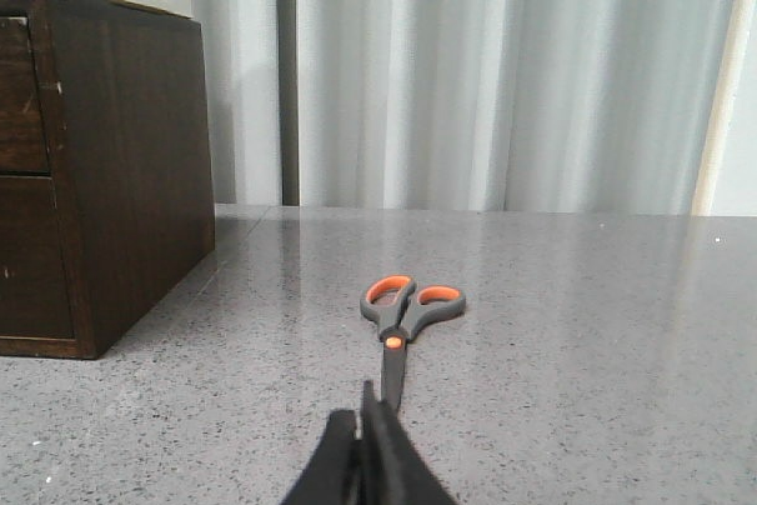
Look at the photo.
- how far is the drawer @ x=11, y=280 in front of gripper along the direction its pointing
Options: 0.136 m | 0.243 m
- 0.243 m
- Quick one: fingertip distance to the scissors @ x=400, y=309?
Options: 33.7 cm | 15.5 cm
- 33.7 cm
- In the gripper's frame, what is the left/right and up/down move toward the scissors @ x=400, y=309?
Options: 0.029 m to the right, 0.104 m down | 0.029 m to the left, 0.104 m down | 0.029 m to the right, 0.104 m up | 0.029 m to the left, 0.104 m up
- 0.029 m to the right, 0.104 m down
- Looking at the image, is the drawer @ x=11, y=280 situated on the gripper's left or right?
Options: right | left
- left
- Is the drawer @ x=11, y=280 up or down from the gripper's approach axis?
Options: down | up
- down
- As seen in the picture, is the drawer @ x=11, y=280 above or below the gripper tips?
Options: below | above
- above
